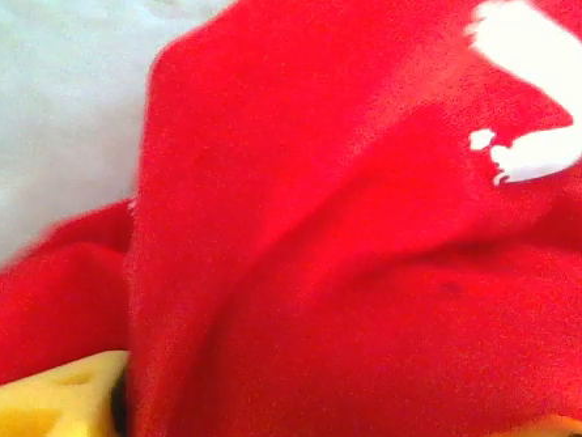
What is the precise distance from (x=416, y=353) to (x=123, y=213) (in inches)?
5.50

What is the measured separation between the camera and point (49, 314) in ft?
0.504

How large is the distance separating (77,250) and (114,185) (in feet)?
0.137

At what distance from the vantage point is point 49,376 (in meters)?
0.079

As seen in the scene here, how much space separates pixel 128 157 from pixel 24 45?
5.7 centimetres

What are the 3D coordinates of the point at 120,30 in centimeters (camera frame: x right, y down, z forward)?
(-6.9, -7.6, 20.0)

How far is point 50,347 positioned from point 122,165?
0.078m

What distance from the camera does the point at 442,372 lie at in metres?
0.069

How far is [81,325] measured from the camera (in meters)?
0.155

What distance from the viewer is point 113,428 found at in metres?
0.077

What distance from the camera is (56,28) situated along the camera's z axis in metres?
0.186

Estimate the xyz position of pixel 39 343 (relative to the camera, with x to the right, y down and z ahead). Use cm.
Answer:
(-7.6, 3.8, 15.0)

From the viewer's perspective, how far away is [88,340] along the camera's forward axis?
0.506 feet

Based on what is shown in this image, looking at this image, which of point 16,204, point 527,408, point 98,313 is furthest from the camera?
point 16,204

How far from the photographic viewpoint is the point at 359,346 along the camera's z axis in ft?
0.236

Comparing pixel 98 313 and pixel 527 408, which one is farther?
pixel 98 313

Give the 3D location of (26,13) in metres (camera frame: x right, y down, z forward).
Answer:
(-0.099, -0.077, 0.180)

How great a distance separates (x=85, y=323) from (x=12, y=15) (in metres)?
0.117

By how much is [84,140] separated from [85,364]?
0.427ft

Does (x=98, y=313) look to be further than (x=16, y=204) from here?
No

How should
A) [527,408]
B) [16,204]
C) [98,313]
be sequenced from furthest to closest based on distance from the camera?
[16,204], [98,313], [527,408]

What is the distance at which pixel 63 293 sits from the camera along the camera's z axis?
0.157 meters
